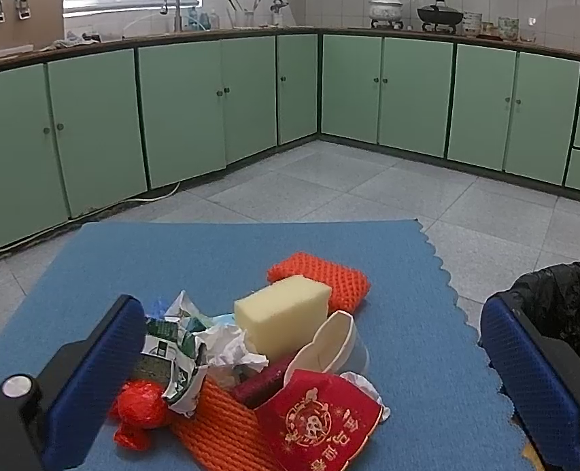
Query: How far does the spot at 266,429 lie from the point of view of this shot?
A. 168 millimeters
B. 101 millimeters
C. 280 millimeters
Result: C
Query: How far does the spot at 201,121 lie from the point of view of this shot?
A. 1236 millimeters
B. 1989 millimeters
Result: B
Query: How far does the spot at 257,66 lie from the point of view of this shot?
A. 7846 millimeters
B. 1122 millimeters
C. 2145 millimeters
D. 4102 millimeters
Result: C
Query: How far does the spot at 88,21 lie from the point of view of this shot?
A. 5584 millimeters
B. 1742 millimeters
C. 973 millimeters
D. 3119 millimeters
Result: B
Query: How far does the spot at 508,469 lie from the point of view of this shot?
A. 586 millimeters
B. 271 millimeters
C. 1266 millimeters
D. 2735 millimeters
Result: B
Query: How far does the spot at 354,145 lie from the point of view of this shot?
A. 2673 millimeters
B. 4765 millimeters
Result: A
